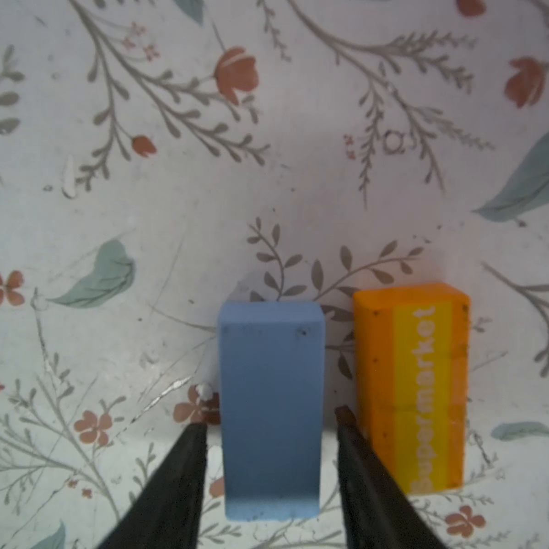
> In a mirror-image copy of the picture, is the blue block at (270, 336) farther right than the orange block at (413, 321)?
yes
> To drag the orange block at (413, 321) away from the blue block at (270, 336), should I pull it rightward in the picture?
yes
